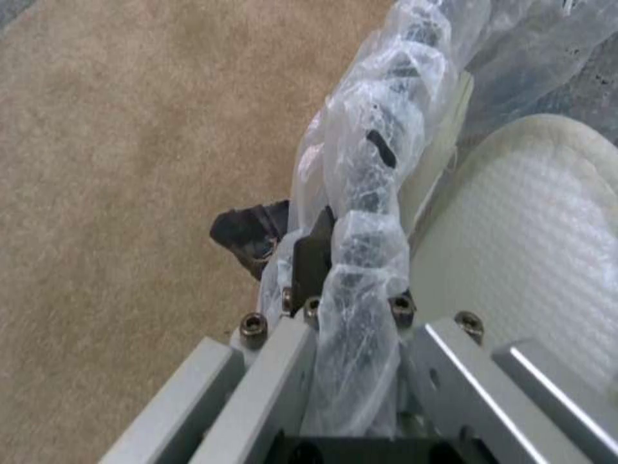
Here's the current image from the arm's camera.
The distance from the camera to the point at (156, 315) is 34.7 cm.
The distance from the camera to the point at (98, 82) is 44.0 cm.
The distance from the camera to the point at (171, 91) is 45.9 cm.
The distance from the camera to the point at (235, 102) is 47.4 cm.
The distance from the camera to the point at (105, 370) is 31.8 cm.
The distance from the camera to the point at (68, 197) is 37.5 cm.
